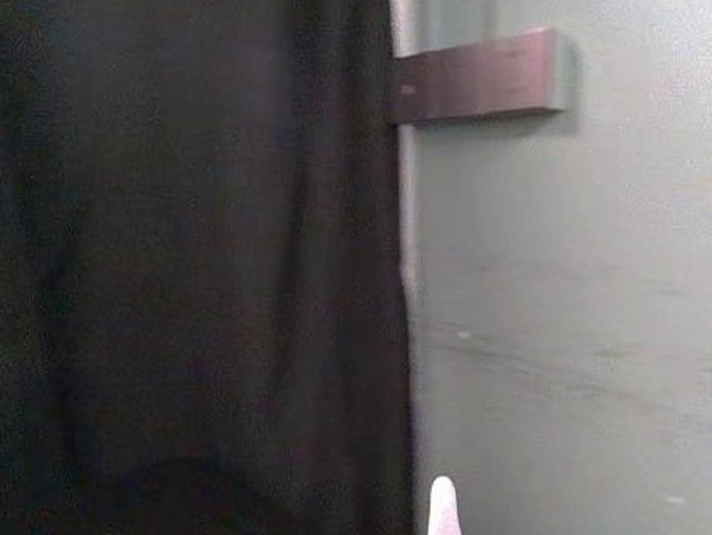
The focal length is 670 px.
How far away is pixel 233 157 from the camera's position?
91.5 cm

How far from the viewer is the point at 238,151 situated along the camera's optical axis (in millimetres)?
916

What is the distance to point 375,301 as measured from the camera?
3.208 ft

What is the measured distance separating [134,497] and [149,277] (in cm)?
28.7

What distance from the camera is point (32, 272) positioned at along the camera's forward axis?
32.70 inches

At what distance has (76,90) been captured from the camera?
32.43 inches

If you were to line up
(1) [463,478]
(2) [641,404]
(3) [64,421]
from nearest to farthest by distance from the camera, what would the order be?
(2) [641,404] → (3) [64,421] → (1) [463,478]

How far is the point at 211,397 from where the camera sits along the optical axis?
96.3 cm

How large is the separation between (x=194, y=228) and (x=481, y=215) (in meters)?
0.385

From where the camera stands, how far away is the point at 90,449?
2.966ft

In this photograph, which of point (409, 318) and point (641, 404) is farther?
point (409, 318)

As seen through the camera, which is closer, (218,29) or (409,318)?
(218,29)

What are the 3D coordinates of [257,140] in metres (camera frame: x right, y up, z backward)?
(-0.131, 0.169, -0.922)

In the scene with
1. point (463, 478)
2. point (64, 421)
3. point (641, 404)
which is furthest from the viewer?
point (463, 478)

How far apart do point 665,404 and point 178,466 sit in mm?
655

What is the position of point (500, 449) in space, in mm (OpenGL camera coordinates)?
(202, -255, -903)

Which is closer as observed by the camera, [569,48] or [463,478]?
[569,48]

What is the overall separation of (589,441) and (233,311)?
0.510 meters

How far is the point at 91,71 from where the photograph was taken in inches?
32.63

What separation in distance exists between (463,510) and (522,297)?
0.352 m

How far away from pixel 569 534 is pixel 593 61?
58.3 centimetres

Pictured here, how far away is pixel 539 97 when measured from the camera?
0.763 m

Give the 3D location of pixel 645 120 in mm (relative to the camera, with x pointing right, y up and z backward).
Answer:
(311, 157, -705)
